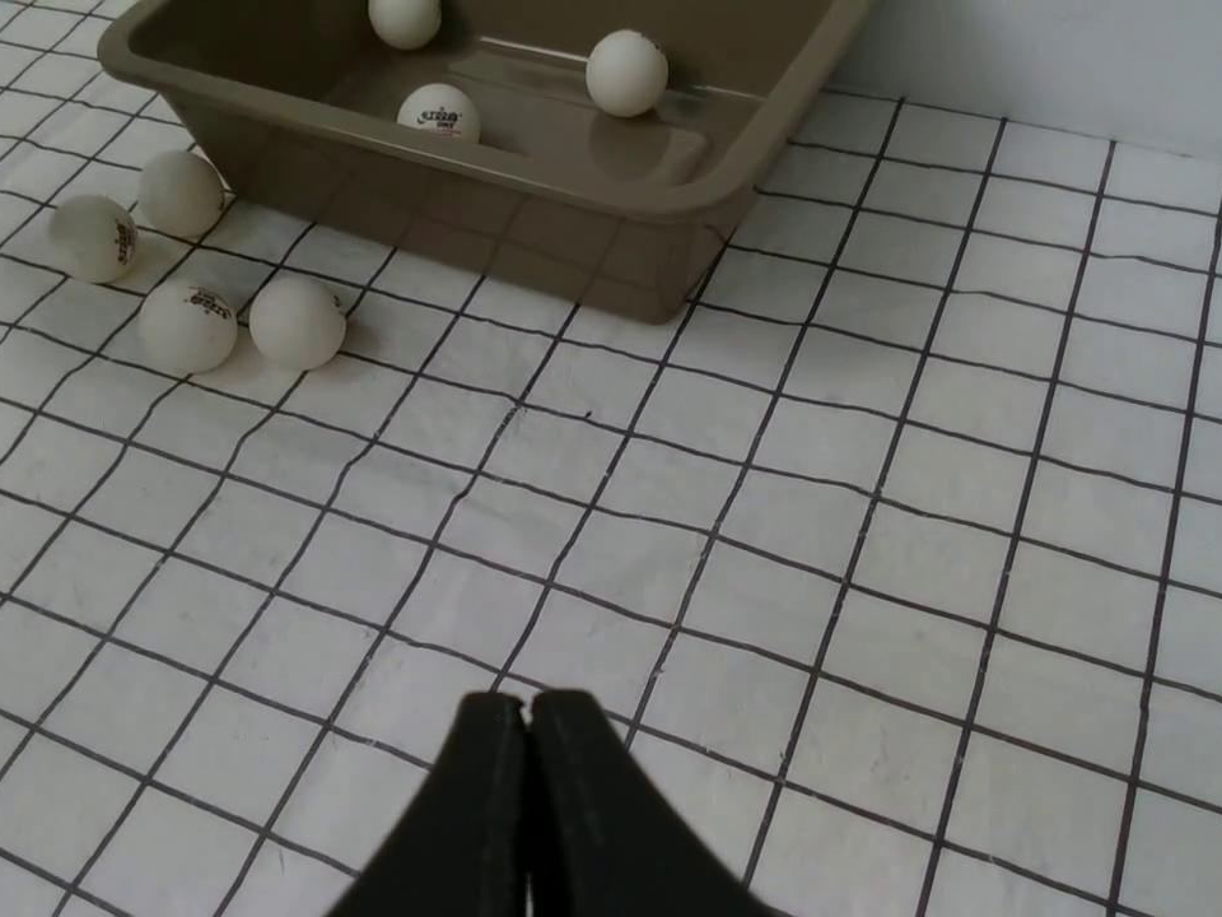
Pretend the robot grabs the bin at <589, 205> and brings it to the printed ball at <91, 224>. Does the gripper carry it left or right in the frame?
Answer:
Left.
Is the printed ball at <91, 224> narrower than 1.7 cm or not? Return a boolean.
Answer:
False
